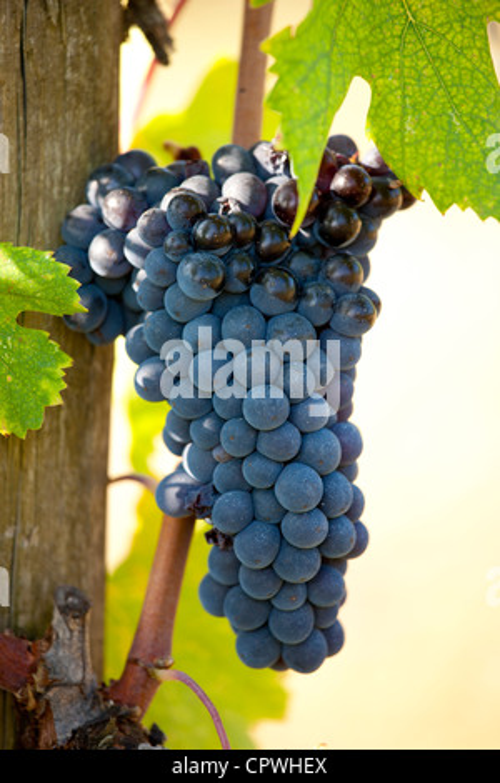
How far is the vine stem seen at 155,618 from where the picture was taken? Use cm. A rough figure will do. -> Looks like 44cm.
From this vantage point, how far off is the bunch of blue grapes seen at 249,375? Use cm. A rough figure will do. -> 38cm or so.
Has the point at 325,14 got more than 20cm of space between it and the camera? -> yes
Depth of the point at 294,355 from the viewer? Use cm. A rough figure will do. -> About 38cm.
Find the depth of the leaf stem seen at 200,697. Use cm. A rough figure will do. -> Roughly 41cm.
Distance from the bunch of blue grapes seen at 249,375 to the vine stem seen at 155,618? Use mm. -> That's roughly 108mm.
